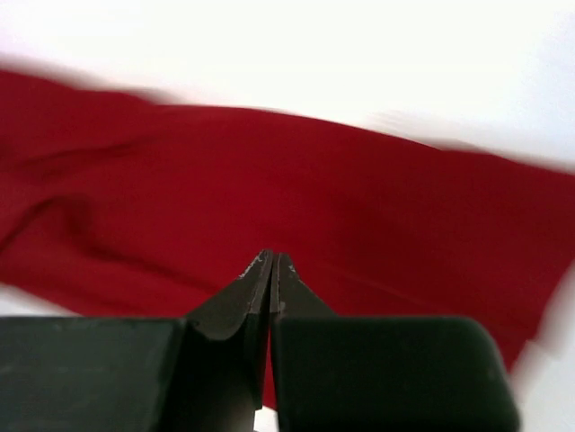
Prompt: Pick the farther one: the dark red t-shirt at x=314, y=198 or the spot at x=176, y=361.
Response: the dark red t-shirt at x=314, y=198

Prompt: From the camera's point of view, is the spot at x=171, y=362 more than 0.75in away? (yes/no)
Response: yes

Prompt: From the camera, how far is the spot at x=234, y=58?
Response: 9.1in

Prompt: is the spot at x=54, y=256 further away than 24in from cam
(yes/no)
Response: no

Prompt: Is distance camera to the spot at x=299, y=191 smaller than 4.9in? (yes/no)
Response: no

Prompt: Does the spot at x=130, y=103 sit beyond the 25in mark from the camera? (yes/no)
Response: no

